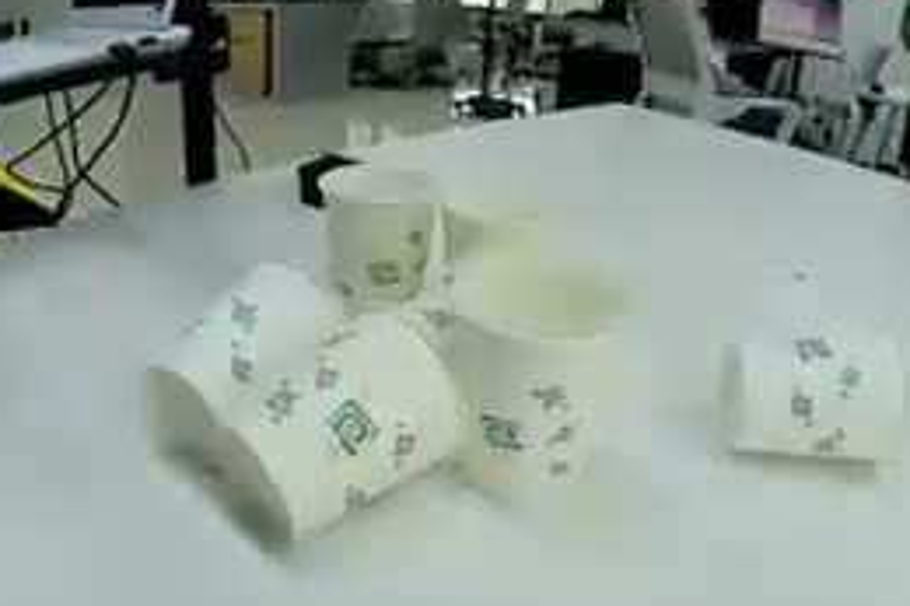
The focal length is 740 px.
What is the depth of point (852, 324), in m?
0.495
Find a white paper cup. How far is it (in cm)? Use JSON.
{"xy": [362, 415], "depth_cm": 26.8}
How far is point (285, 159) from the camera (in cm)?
348.8
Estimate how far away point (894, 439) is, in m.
0.333
